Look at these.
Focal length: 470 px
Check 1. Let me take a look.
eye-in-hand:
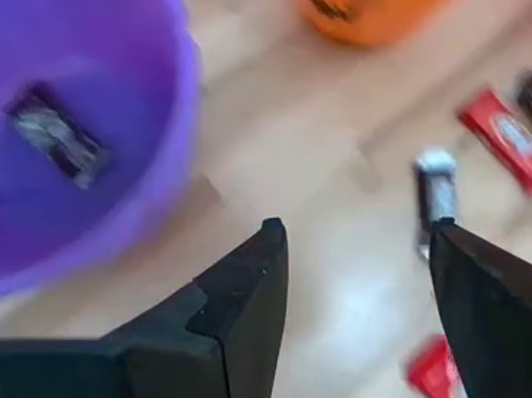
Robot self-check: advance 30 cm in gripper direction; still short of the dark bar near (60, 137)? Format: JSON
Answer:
{"answer": false}
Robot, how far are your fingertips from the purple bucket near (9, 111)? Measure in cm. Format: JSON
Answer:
{"answer_cm": 27.8}
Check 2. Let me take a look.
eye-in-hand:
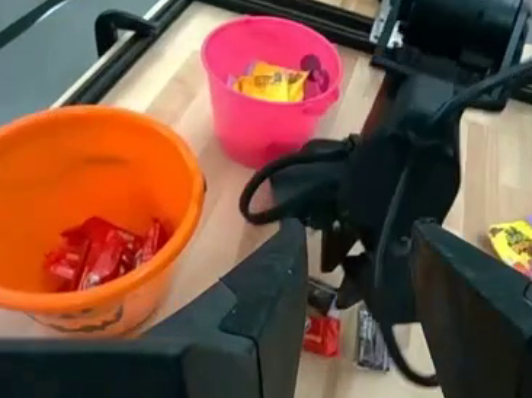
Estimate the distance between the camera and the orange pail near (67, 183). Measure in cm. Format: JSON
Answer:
{"answer_cm": 39.0}
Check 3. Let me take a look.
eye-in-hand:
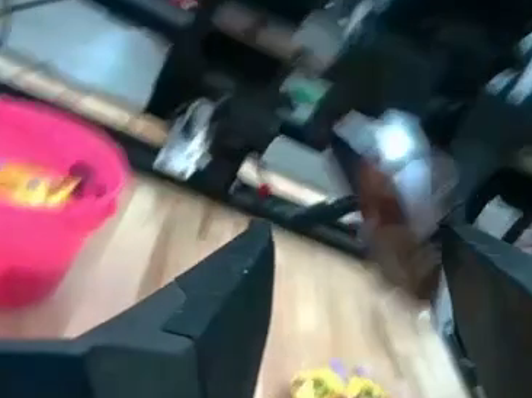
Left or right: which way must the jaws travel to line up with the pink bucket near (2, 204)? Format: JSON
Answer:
{"answer": "left"}
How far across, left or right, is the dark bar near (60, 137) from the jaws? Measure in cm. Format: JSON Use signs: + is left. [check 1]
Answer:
{"left_cm": 17.1}
